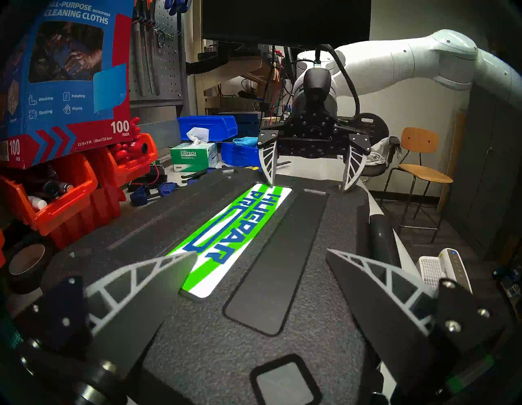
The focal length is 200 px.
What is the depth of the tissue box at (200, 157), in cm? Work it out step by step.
Actual span ≈ 14.4 cm
Edges: (171, 157), (217, 157)
Span in the image = 217 - 171 = 46 px
Depth = focal length · actual span / span in the image = 200 · 14.4 / 46 = 62.6 cm
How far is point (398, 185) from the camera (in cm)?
231.1
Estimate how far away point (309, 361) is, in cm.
6.6
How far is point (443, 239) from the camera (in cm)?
167.2
